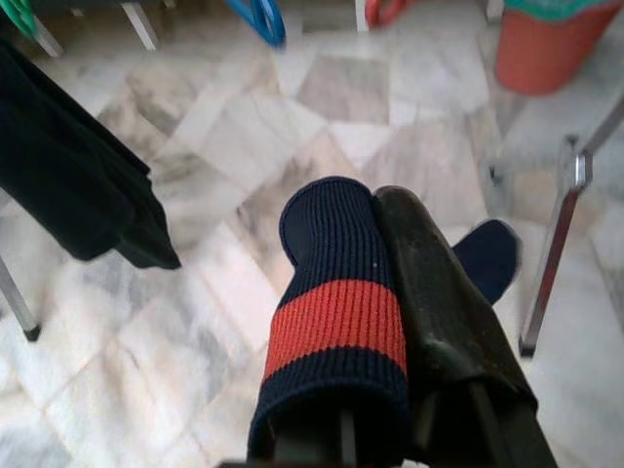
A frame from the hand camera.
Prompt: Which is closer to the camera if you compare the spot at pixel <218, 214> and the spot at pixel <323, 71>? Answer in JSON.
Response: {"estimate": "spot at pixel <218, 214>"}

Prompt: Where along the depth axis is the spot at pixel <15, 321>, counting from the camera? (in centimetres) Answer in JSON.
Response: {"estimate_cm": 96.4}

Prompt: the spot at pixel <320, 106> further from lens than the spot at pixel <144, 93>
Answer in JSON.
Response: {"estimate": false}

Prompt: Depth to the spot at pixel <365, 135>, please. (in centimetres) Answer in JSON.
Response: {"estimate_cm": 105.0}

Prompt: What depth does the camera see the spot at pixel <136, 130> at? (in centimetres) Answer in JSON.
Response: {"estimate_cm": 121.2}

